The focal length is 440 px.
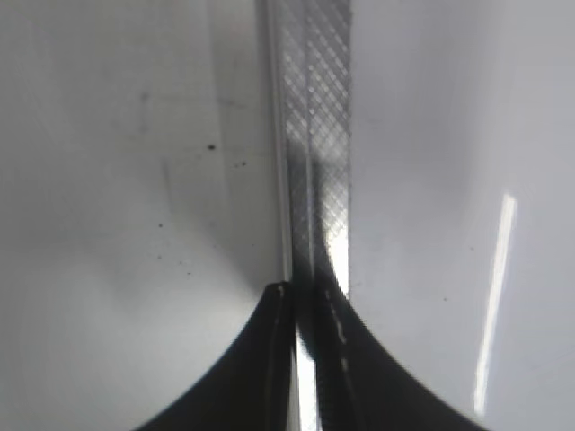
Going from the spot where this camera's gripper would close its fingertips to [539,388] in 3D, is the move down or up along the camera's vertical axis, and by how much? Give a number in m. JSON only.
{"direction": "down", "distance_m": 0.027}

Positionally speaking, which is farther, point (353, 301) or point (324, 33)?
point (353, 301)

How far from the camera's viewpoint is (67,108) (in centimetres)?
9.6

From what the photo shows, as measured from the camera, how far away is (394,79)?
10.5cm

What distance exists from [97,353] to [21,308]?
22mm

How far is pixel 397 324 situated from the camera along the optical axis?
0.13 meters

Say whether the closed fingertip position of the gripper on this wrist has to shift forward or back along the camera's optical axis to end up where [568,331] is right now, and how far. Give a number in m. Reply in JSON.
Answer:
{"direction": "forward", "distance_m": 0.023}

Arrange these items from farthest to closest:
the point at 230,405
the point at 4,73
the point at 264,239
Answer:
the point at 264,239 → the point at 4,73 → the point at 230,405

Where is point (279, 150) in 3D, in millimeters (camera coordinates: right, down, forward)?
(-2, -12, 102)

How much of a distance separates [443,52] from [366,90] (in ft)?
0.07

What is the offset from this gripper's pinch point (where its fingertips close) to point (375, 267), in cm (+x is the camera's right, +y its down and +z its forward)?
(2.1, -1.7, 0.2)

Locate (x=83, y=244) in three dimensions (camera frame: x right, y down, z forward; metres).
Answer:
(-0.049, 0.011, 0.107)

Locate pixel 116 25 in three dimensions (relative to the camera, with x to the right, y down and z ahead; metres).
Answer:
(-0.036, -0.036, 0.092)

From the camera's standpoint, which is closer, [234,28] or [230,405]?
[230,405]

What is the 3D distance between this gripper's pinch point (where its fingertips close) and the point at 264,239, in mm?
28

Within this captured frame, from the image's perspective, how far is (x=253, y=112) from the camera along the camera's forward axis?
0.10 metres

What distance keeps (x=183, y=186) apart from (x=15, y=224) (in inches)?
1.53

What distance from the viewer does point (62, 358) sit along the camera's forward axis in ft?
0.38

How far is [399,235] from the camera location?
0.12 metres

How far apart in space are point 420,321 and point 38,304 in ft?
0.34

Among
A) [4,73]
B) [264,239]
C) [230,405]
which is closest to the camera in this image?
[230,405]

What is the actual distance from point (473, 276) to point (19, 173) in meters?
0.12

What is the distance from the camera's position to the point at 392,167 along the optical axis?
11.2cm

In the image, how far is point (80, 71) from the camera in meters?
0.09

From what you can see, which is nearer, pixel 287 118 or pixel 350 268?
pixel 287 118

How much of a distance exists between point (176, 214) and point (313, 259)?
0.04 meters

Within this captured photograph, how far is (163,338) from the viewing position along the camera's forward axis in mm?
119
